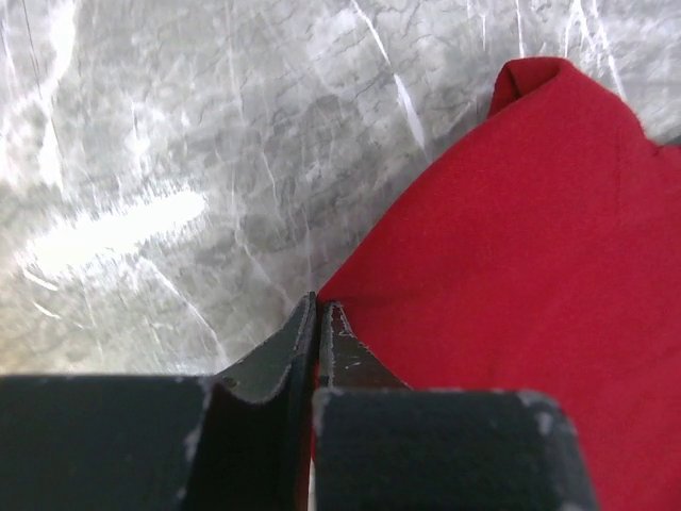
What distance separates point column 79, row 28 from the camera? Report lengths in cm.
14.7cm

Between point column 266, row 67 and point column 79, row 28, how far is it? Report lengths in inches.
2.6in

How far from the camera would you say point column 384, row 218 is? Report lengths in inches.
7.0in

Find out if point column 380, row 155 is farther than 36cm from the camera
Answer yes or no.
no

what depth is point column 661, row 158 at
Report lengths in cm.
21.4cm

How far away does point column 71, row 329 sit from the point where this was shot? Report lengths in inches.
6.4in

